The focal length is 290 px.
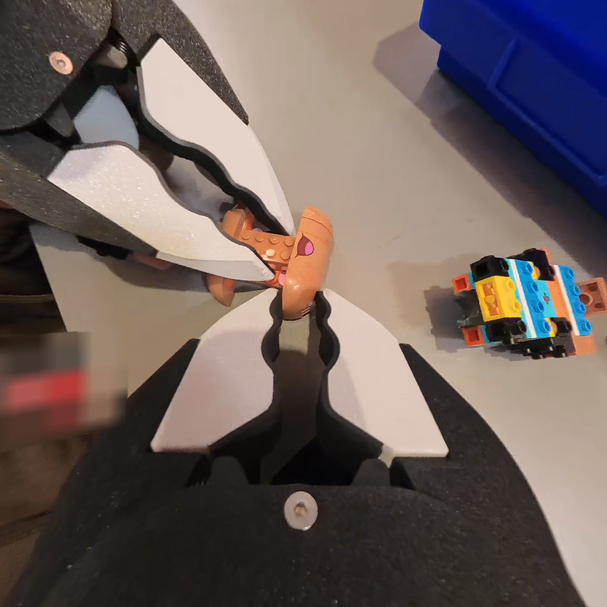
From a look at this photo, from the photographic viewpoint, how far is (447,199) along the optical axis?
171mm

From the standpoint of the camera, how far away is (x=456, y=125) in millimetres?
186

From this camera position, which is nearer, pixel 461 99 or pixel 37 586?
pixel 37 586

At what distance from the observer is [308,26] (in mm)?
225

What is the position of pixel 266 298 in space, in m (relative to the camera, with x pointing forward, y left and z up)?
(0.117, 0.015, 0.002)

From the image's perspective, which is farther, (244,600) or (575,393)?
(575,393)

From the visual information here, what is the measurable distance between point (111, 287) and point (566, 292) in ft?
0.78

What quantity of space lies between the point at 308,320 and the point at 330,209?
0.232 feet

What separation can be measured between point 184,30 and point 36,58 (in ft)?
0.17

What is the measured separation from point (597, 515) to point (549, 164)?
0.18m

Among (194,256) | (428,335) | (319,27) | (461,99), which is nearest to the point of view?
(194,256)

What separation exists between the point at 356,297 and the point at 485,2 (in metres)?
0.15

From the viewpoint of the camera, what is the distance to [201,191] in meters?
0.19

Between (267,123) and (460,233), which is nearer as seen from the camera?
(460,233)

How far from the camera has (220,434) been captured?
0.07 metres

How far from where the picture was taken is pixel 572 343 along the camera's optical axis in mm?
119

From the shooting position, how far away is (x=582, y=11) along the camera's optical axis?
0.375ft

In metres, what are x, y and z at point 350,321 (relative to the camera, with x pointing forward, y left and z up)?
(0.105, -0.017, -0.007)

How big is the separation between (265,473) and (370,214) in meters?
0.15

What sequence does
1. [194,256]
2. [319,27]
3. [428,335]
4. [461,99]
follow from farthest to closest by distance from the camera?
1. [319,27]
2. [461,99]
3. [428,335]
4. [194,256]

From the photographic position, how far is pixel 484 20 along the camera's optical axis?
145 millimetres

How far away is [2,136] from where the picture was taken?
9.2 centimetres

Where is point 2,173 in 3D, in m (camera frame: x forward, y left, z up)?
(0.093, 0.098, 0.042)
